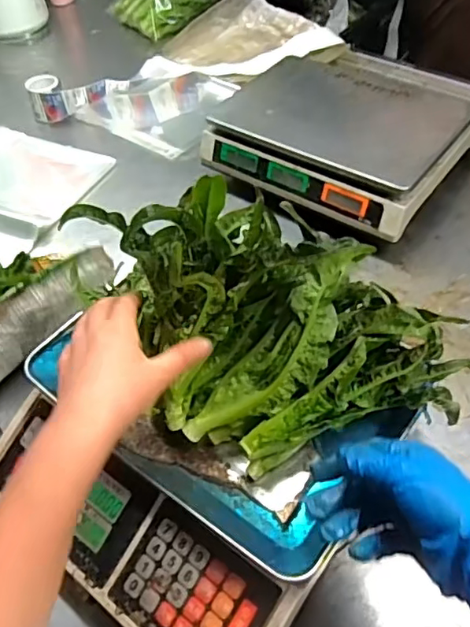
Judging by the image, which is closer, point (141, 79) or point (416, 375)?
point (416, 375)

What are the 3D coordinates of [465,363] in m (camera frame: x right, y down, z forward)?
(0.183, 0.040, 0.441)

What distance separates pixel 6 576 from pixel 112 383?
0.126 metres

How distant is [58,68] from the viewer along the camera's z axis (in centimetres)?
126.0

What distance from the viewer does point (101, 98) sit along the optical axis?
3.349 ft

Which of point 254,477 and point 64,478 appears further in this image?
point 254,477

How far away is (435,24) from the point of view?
3.326ft

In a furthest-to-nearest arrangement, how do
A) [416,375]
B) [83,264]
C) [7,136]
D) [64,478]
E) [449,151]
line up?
[7,136] → [449,151] → [83,264] → [416,375] → [64,478]

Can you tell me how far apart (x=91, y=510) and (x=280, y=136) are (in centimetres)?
53.4

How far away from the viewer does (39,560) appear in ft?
1.073

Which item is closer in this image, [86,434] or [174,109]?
[86,434]

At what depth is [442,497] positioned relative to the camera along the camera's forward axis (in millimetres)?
322

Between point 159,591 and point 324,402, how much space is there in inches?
8.13

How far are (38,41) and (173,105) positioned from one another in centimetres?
44.2

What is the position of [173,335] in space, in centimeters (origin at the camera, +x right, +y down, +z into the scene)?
(-5.0, 1.8, 45.6)

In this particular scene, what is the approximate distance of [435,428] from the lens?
0.588m

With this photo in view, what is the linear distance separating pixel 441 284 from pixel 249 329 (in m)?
0.362

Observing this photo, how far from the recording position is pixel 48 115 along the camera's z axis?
101.3cm

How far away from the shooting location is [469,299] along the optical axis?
0.701 metres

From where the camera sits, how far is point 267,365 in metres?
0.453

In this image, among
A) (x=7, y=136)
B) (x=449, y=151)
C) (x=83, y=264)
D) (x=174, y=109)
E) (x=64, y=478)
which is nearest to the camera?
(x=64, y=478)

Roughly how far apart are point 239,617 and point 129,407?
195 millimetres

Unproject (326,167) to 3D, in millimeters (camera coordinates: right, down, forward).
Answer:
(120, -191, 725)
